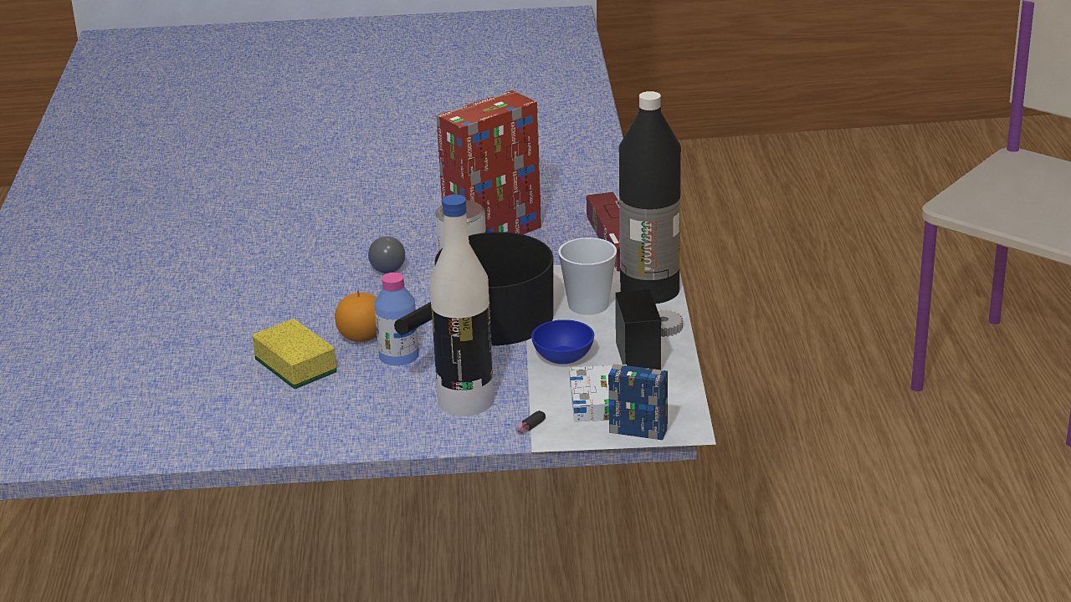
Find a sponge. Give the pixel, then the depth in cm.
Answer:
(294, 353), 246.9 cm

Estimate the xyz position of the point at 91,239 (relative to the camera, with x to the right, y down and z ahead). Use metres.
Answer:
(-0.709, -0.098, 2.878)

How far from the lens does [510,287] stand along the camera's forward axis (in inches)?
98.58

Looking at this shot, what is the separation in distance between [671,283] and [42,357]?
0.909 m

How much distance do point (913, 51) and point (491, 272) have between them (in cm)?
296.8

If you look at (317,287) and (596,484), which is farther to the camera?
(596,484)

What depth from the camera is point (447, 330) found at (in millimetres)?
2333

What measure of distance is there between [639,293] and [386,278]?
13.82 inches

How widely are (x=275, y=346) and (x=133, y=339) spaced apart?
24.8cm

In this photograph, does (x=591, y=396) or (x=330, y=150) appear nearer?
(x=591, y=396)

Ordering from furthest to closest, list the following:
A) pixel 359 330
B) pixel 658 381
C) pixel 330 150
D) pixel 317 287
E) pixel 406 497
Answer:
pixel 406 497, pixel 330 150, pixel 317 287, pixel 359 330, pixel 658 381

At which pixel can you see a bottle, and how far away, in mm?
(650, 203), 2558 mm

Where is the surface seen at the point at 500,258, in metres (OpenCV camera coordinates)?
(-0.051, -0.062, 2.664)

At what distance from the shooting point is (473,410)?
2391 millimetres

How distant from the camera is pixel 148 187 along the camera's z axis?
3.039m

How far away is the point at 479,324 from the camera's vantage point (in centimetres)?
233.6

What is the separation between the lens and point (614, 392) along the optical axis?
2312mm

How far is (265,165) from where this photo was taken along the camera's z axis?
3.100 meters

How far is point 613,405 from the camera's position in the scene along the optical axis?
7.618 ft
